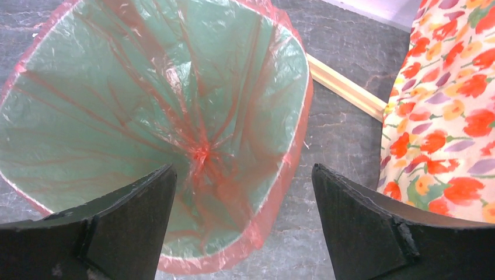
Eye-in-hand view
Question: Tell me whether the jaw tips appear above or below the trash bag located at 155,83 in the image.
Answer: below

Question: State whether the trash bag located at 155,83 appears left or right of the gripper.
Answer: left

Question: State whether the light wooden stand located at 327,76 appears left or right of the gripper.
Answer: right

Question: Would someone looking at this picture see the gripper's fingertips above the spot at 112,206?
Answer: yes

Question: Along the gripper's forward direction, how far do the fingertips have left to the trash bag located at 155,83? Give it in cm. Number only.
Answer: 16.7

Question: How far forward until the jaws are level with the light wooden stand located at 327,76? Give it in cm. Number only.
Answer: 30.5

